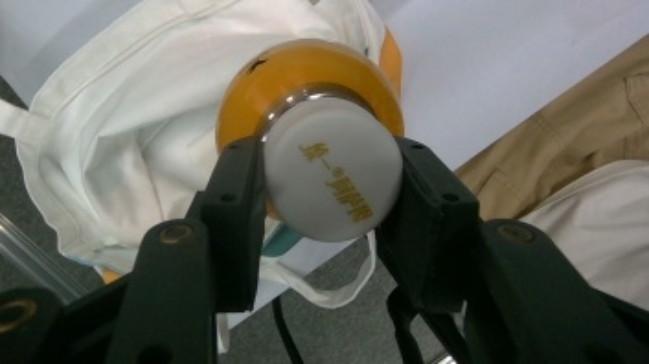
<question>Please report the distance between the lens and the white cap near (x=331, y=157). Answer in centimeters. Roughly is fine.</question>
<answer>around 9 cm</answer>
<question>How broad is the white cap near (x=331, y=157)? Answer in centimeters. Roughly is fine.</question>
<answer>around 3 cm</answer>
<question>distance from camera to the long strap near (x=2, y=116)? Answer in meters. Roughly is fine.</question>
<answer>around 0.31 m</answer>
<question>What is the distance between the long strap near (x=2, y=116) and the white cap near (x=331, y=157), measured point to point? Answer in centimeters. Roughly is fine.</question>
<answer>around 32 cm</answer>
